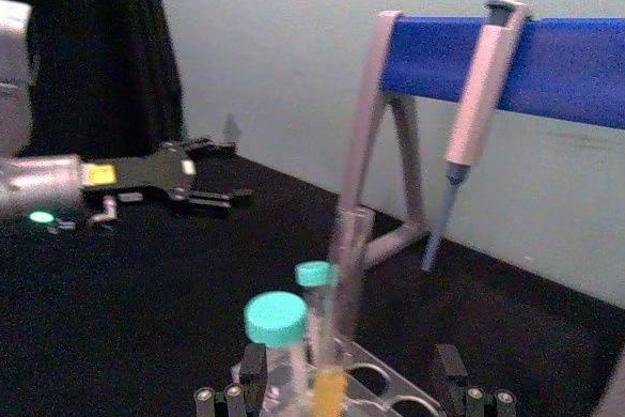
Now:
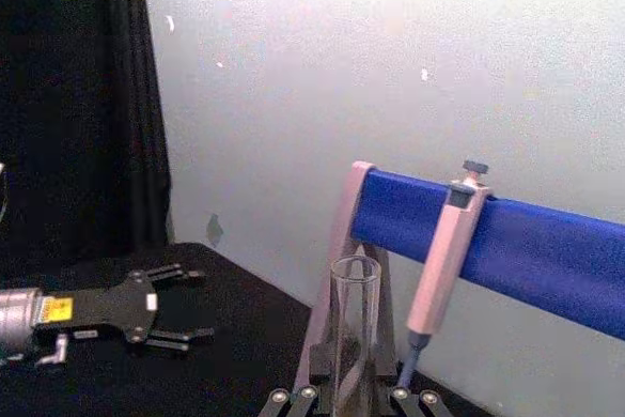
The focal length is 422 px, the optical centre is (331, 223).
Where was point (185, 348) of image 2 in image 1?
[226, 205]
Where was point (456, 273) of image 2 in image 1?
[495, 102]
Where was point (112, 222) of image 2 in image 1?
[128, 134]
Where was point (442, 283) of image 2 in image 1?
[481, 112]
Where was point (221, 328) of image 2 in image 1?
[251, 214]
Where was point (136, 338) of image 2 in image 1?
[179, 197]
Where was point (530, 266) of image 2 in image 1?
[573, 82]
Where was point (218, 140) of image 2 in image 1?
[228, 33]
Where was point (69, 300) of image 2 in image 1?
[111, 167]
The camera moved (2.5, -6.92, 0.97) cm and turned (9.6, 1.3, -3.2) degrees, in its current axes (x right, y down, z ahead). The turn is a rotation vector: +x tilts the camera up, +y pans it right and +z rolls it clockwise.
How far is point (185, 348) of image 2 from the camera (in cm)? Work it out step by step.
Match in image 1: (226, 205)
Lens distortion: small
With the camera's turn undone = (226, 205) rotated by (-9.6, -1.3, 3.2) degrees = (214, 270)
Disparity in y = 270 - 348 = -78 px
Pixels from centre = 270 - 223 = 47 px
Depth = (focal length * move down - pixels from centre * move ahead) / disparity = (422 * (-6.92) - 47 * 0.97) / (-78) = (-2920.24 - 45.59) / (-78) = -2965.83 / (-78) = 38.0 cm
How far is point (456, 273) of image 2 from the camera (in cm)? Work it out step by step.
Match in image 1: (495, 102)
Lens distortion: small
With the camera's turn undone = (495, 102) rotated by (-9.6, -1.3, 3.2) degrees = (483, 185)
Disparity in y = 185 - 273 = -88 px
Pixels from centre = 185 - 223 = -38 px
Depth = (focal length * move down - pixels from centre * move ahead) / disparity = (422 * (-6.92) - (-38) * 0.97) / (-88) = (-2920.24 - (-36.86)) / (-88) = -2883.38 / (-88) = 32.8 cm
